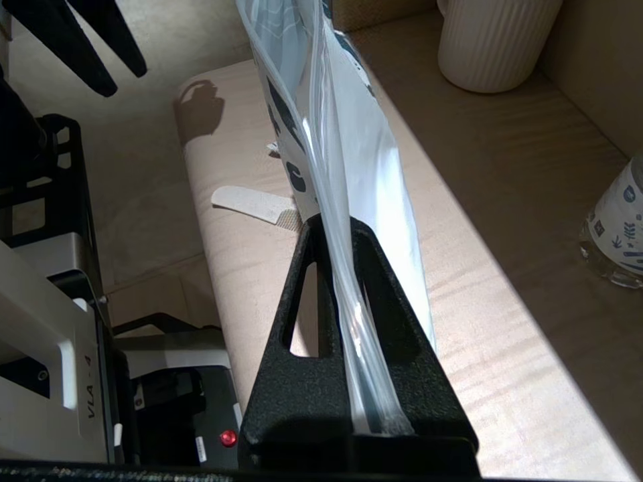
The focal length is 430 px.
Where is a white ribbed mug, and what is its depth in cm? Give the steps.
Pixel: (494, 29)
Opposite edges: (439, 46), (542, 46)
Apparent size = 542 - 439 = 103 px
Physical size ≈ 8.7 cm
Depth = focal length * physical size / apparent size = 430 * 8.7 / 103 = 36.3 cm
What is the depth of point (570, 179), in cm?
34.8
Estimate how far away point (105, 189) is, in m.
1.437
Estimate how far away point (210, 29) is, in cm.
181.8
